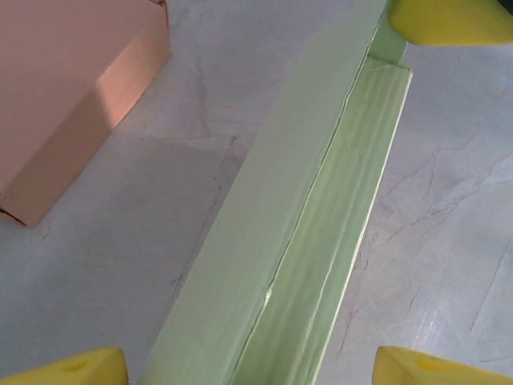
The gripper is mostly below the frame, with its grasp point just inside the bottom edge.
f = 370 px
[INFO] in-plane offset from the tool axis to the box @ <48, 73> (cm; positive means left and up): 10.5, 6.1
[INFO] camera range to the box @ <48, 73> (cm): 19.3
